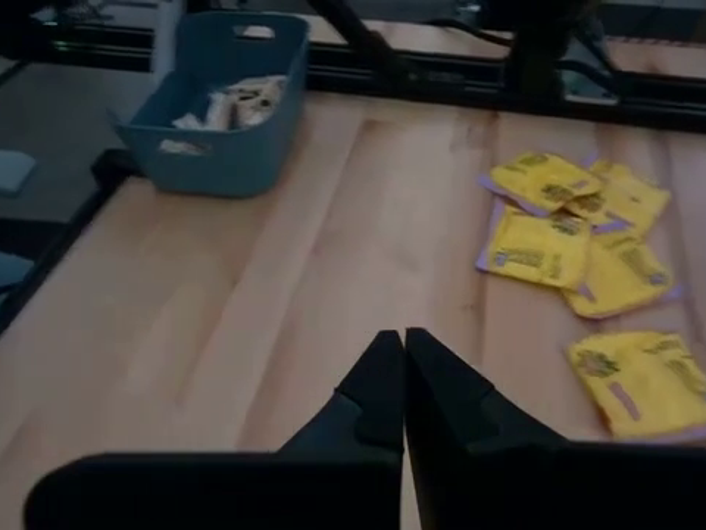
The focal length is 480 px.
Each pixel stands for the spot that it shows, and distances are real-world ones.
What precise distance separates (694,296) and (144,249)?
16.70 inches

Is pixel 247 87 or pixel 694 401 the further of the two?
pixel 247 87

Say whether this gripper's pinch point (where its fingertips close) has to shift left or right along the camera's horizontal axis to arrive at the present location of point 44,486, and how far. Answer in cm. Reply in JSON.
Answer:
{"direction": "left", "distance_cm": 3.2}

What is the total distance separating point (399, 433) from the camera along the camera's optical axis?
0.207 feet

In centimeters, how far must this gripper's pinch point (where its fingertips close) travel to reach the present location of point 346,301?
24.4

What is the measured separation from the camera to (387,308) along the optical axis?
0.347 m

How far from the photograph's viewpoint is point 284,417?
0.970ft

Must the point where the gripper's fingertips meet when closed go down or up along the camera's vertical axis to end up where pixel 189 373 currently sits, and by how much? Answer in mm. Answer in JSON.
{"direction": "down", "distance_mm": 53}

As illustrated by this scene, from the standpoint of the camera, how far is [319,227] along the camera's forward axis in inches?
15.83

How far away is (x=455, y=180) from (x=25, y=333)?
1.205 feet

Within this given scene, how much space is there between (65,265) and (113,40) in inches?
14.77

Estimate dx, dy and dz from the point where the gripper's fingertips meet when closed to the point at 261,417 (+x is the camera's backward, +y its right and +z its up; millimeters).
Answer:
(-187, -66, -76)

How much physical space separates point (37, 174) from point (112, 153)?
0.580 metres

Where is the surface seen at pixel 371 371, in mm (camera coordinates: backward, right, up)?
(-82, 3, -18)

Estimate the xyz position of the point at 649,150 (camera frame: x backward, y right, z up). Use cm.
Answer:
(-46.1, 28.4, 10.9)

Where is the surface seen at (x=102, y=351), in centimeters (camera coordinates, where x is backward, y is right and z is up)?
(-32.8, -17.5, -6.0)

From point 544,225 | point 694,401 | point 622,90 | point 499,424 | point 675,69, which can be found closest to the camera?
point 499,424

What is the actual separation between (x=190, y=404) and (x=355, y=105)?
358mm

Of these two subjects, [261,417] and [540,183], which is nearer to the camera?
[261,417]

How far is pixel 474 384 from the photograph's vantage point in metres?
0.076

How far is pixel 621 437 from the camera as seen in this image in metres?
0.275

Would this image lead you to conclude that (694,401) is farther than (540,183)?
No

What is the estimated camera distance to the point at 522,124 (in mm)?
491

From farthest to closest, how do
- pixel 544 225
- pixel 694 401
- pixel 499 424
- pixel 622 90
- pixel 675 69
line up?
pixel 675 69, pixel 622 90, pixel 544 225, pixel 694 401, pixel 499 424

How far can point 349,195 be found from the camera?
428 millimetres

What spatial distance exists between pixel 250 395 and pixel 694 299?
0.322 metres

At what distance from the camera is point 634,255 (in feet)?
1.178
